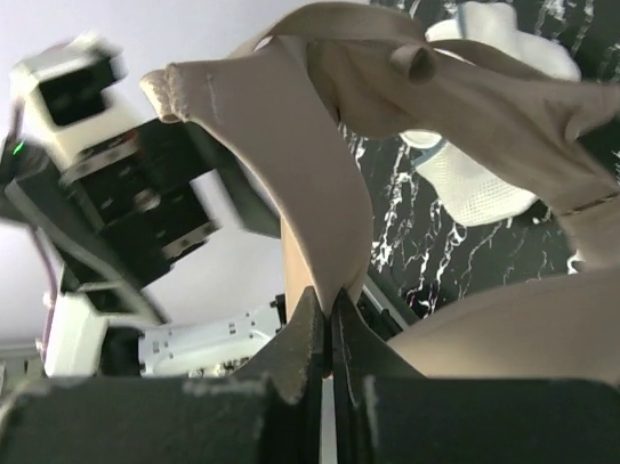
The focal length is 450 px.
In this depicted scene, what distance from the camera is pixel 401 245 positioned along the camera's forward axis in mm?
632

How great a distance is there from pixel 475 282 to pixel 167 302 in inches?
26.28

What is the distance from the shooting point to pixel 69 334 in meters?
0.49

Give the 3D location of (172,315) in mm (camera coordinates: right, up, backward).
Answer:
(-289, -177, -963)

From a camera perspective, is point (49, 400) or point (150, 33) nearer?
point (49, 400)

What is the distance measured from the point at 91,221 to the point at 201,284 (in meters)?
0.65

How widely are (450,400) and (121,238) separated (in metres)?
0.32

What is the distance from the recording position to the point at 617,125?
0.35m

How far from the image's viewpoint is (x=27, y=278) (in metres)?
0.82

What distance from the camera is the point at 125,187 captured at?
325 millimetres

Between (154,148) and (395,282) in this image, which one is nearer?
(154,148)

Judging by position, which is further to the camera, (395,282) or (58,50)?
(395,282)

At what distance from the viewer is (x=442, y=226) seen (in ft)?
1.80

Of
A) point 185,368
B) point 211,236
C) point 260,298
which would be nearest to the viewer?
point 185,368

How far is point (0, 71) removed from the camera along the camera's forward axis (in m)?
0.67

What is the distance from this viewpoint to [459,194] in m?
0.41

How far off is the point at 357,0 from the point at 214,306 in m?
0.67

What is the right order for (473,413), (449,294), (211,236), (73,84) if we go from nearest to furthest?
(473,413) < (73,84) < (449,294) < (211,236)

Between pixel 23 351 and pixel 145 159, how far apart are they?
75.3cm

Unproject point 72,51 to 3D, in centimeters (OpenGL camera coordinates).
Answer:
(-15.4, 11.7, -29.6)

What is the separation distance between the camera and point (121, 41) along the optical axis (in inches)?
27.21

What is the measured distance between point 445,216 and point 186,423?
0.54 metres

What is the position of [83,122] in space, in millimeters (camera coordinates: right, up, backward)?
(-156, 76, -316)
